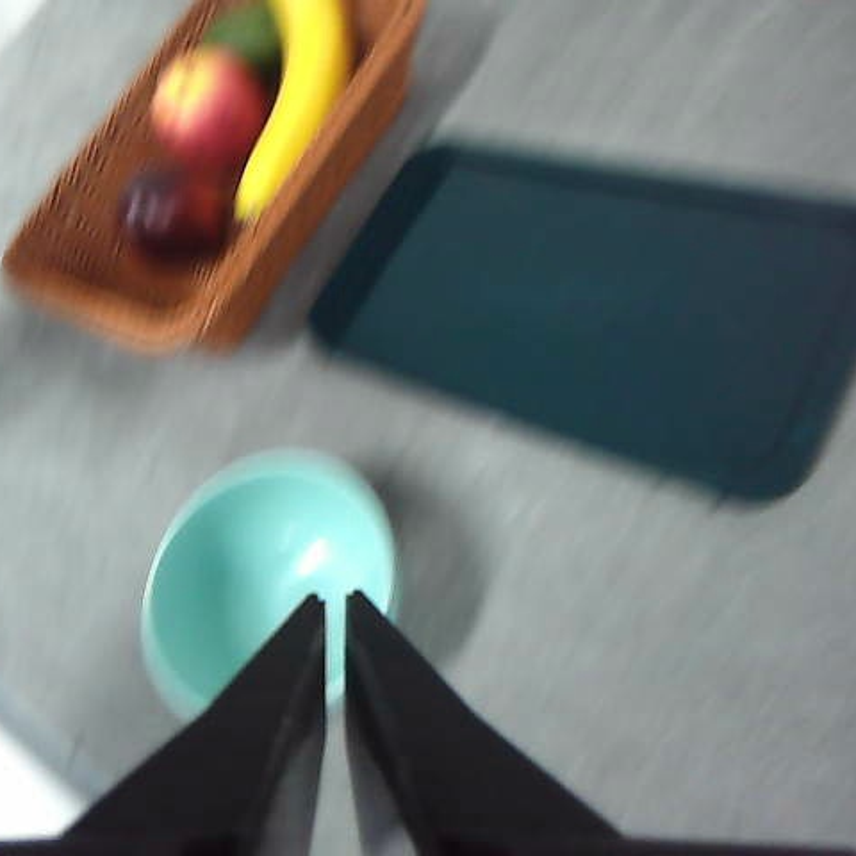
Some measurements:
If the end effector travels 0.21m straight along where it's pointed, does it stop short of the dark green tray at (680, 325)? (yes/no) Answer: Yes.
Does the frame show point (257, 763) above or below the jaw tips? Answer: Below.
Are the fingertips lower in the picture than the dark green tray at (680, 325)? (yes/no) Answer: Yes.
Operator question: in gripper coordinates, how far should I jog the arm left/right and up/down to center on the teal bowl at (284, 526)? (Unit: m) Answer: 0.023m left and 0.113m down.
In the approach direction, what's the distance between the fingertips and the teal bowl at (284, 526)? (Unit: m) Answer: 0.238m.
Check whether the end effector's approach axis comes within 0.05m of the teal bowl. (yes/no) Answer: No.
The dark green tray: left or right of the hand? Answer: Right.
